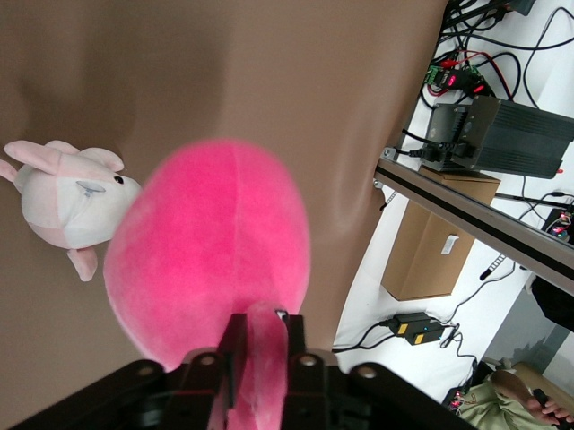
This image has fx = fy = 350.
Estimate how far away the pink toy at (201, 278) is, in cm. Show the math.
Real size ≈ 11.5 cm
Edges: (106, 259), (302, 298)
Size in pixels = sqrt((302 - 106)^2 + (298 - 259)^2) = 200 px
Depth = focal length * real size / size in pixels = 350 * 11.5 / 200 = 20.1 cm
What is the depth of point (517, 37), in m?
0.677
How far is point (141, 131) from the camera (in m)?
0.486
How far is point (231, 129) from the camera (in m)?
0.532
